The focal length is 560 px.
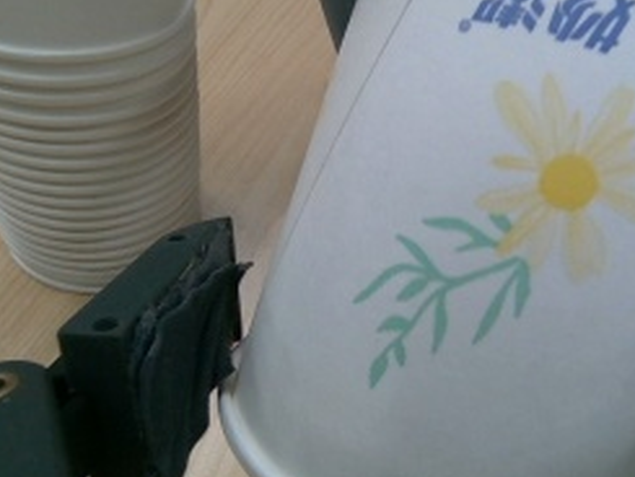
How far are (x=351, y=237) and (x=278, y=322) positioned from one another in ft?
0.053

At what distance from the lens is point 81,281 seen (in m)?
0.217

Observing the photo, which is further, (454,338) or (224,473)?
(224,473)

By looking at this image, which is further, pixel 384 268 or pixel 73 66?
pixel 73 66

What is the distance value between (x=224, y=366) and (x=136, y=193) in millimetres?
114

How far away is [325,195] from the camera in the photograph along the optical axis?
0.070 m

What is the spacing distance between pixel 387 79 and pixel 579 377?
0.136 ft

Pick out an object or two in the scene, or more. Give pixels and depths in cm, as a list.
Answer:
- cup (496, 229): 6.1 cm

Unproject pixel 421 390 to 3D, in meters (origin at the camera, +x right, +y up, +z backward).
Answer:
(0.012, -0.018, -0.064)

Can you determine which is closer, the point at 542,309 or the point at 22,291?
the point at 542,309

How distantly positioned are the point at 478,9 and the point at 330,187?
27mm

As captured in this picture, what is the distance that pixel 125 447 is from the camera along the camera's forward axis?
0.072 m

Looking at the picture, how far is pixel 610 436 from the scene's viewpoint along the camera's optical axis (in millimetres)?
63

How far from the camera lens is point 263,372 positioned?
7.7 centimetres

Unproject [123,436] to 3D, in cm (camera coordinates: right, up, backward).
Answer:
(-2.3, -2.4, -7.1)

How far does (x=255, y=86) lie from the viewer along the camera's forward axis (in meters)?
0.315

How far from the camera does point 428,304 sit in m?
0.063

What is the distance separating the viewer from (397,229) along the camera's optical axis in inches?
2.55
